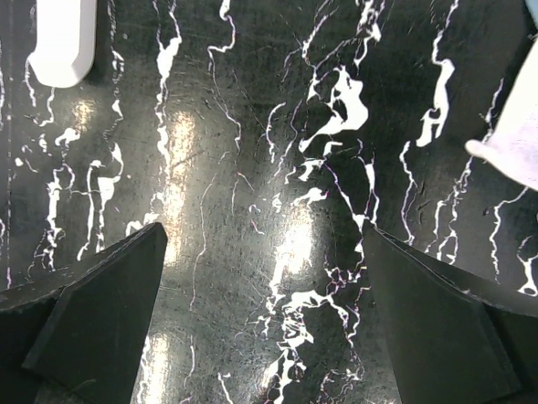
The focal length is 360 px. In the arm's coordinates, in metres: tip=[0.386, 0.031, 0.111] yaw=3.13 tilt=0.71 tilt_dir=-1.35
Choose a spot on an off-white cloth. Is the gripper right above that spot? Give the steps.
Off-white cloth: pixel (517, 153)
Spot straight below the gripper: (290, 191)
Offset right in the picture ≈ 0.120 m
Offset up in the picture ≈ 0.030 m
Picture right, in the arm's axes = (cos(yaw), sin(yaw)) = (cos(3.13), sin(3.13)) = (-1.000, 0.012)
Picture up, in the arm's axes = (-sin(yaw), cos(yaw)) = (-0.012, -1.000)
Move = offset right * picture right + offset up * picture up = 0.120 * (-1.000, 0.012) + 0.030 * (-0.012, -1.000) = (-0.120, -0.029) m
Target = tip + move = (0.386, 0.031) + (-0.120, -0.029) = (0.266, 0.002) m
Length of the move = sqrt((-0.120)^2 + (-0.029)^2) = 0.123 m
Lined up (within 0.02 m)? 0.123 >= 0.02, so no
